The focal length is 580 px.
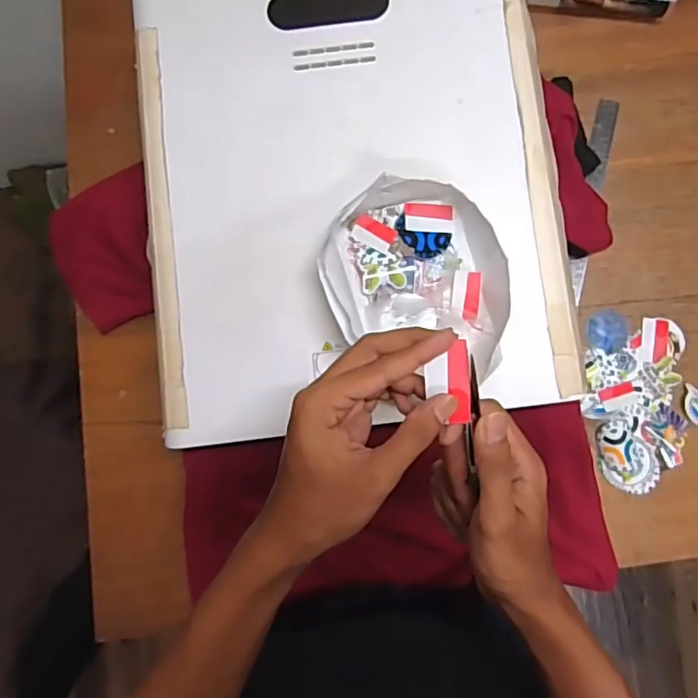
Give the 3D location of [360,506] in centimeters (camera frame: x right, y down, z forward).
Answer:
(0.7, 9.0, 33.9)

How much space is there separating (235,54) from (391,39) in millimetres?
158

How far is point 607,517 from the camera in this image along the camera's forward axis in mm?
683

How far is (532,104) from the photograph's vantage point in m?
0.554

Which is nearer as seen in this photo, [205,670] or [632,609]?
[205,670]

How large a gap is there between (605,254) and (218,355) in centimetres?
48.2

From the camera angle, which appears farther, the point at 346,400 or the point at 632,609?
the point at 632,609

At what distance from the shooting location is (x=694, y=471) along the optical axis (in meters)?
0.688

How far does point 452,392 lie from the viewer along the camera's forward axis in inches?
14.04

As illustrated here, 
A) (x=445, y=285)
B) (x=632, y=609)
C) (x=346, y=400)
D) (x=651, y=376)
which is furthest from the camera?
(x=632, y=609)

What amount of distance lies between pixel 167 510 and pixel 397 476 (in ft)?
1.549

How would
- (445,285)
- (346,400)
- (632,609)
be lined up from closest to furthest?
(346,400), (445,285), (632,609)

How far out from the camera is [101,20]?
77.1 cm

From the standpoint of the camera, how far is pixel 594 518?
66.4 cm

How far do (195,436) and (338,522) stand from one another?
0.844 ft

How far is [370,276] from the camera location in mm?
533

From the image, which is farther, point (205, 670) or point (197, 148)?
point (197, 148)

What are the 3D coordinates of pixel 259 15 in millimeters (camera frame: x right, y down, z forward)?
(-90, -340, 576)

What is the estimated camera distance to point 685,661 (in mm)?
1417

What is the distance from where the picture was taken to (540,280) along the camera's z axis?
542 millimetres

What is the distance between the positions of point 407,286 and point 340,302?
7.5 centimetres

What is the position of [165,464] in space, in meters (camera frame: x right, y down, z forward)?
(-0.224, 0.140, 0.737)

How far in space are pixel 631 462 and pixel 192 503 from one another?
0.504 meters
